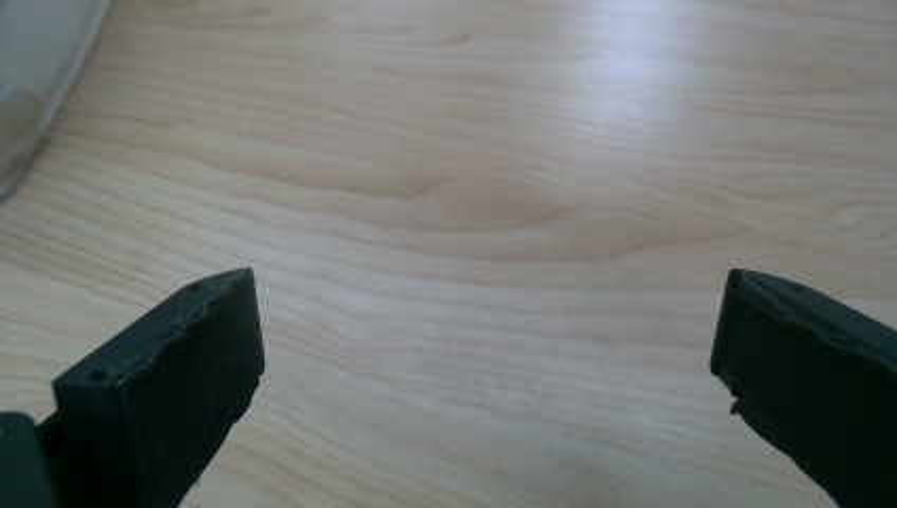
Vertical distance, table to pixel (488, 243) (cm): 0.0
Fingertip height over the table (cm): 4.7
